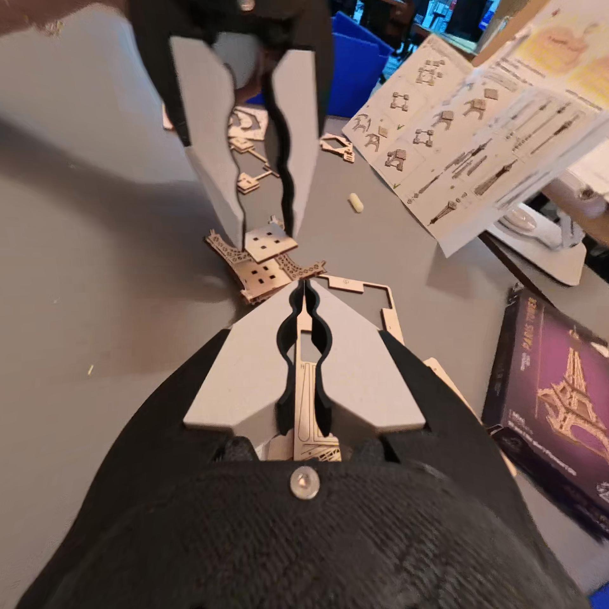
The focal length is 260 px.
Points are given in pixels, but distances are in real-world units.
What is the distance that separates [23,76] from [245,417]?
478 millimetres

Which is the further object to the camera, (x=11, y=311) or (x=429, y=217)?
(x=429, y=217)

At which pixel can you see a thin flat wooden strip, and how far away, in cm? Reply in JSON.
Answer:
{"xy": [304, 412], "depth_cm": 16.1}

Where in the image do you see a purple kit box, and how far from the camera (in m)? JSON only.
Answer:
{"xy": [557, 405], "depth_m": 0.198}

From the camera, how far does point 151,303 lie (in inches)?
7.07

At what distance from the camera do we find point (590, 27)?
26.5cm

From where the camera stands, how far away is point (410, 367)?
0.261 ft

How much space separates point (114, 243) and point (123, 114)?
21.3cm

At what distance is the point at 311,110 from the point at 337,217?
152mm

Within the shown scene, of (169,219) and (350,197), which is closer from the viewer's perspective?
(169,219)

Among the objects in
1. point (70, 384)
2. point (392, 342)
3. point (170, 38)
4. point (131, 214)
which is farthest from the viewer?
point (131, 214)

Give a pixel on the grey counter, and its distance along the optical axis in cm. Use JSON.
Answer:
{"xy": [98, 263], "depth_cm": 18.6}

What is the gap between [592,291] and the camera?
34.7cm

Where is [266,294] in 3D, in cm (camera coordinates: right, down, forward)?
(-2.9, -0.7, 19.7)

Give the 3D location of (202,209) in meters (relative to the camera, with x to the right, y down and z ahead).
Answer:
(-0.098, -0.091, 0.245)

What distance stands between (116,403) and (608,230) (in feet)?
1.338

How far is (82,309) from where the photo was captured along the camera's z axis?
0.166 m

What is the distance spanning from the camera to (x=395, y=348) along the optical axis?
8.7 cm

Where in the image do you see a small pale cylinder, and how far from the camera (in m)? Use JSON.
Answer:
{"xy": [355, 202], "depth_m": 0.307}

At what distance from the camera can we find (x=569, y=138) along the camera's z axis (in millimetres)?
242

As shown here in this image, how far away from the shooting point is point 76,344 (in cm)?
15.3

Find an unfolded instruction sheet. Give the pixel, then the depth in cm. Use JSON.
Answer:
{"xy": [461, 131], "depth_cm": 31.4}
